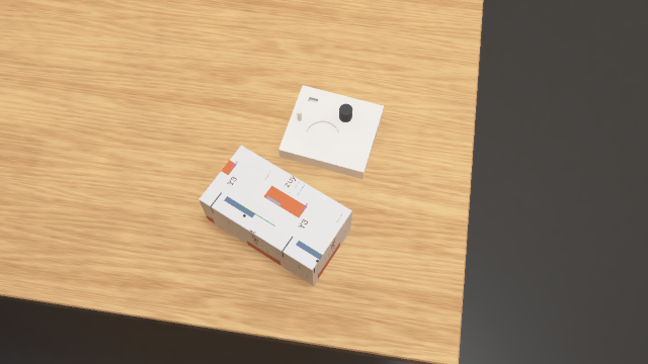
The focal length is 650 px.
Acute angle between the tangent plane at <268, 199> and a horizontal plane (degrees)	0
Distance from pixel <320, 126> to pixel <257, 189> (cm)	17
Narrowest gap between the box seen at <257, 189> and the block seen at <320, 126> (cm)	4
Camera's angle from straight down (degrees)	24
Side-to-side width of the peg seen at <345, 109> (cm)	2
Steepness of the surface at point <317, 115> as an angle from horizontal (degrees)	1
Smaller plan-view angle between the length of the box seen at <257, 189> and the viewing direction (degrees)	57
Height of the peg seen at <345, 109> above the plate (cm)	2
